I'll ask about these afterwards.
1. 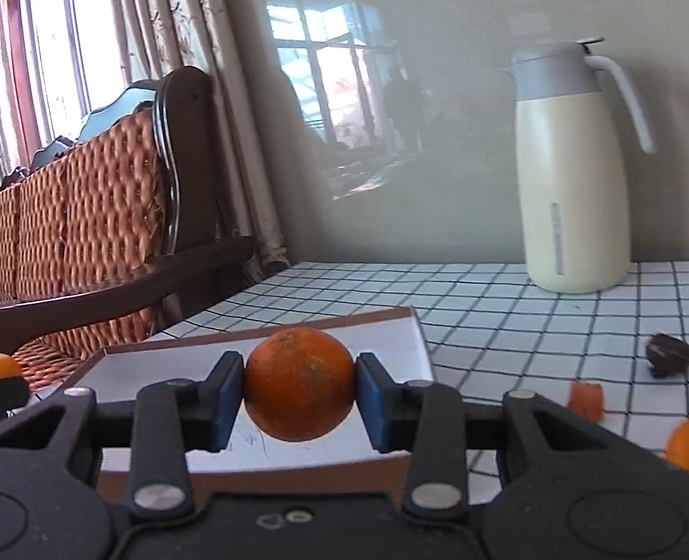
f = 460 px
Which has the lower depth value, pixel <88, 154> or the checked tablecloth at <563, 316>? the checked tablecloth at <563, 316>
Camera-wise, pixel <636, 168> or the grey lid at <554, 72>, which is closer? the grey lid at <554, 72>
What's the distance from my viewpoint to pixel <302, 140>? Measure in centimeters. around 81.3 cm
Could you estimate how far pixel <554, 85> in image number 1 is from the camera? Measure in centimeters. around 43.0 cm
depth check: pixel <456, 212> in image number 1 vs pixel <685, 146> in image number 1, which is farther pixel <456, 212> in image number 1
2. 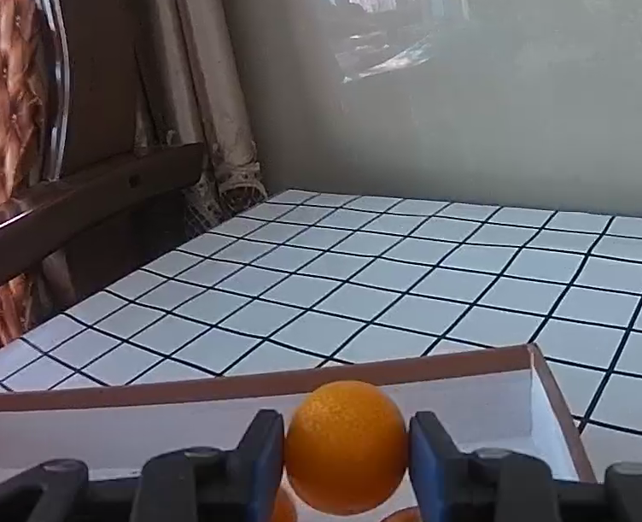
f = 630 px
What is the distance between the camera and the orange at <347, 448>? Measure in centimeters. around 13.0 cm
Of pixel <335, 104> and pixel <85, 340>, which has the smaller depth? pixel <85, 340>
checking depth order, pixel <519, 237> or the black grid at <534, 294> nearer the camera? the black grid at <534, 294>
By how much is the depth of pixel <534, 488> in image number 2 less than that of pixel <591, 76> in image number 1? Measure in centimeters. 34.0 cm
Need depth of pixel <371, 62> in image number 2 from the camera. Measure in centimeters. around 57.5 cm
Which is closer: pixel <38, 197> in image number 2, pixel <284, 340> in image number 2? pixel <284, 340> in image number 2
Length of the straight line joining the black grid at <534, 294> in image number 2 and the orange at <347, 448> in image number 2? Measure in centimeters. around 26.3 cm
